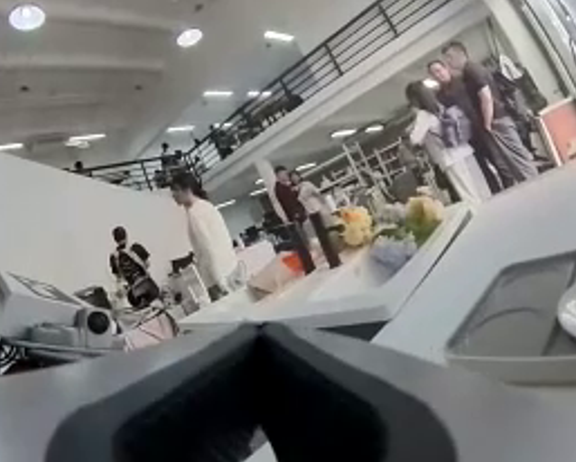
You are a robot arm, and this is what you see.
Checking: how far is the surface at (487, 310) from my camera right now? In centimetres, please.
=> 40.8
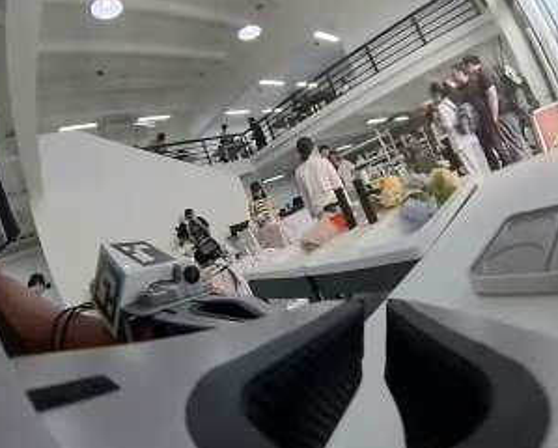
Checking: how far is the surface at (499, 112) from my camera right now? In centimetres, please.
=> 215.4
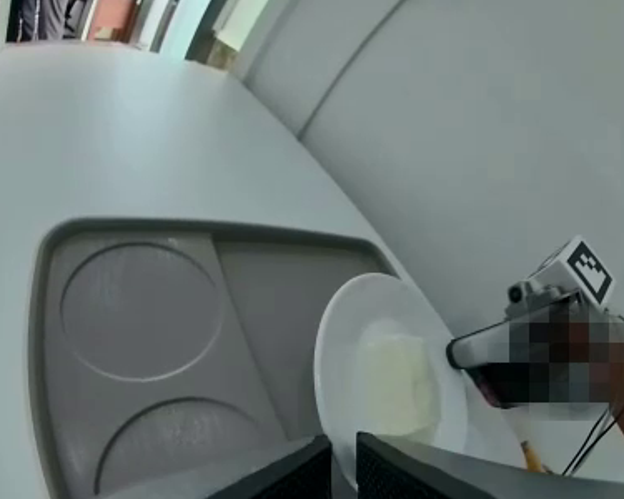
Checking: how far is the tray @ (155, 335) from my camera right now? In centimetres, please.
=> 11.8
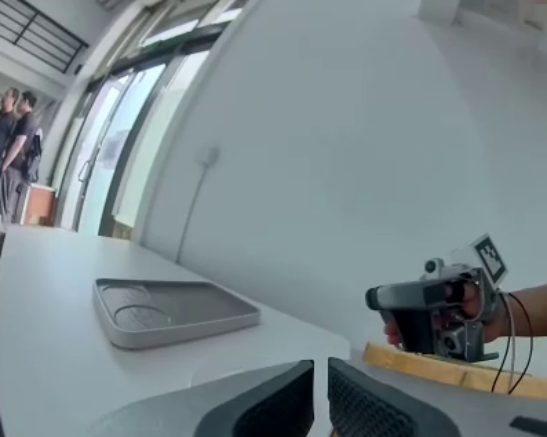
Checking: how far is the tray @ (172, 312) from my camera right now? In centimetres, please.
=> 36.6
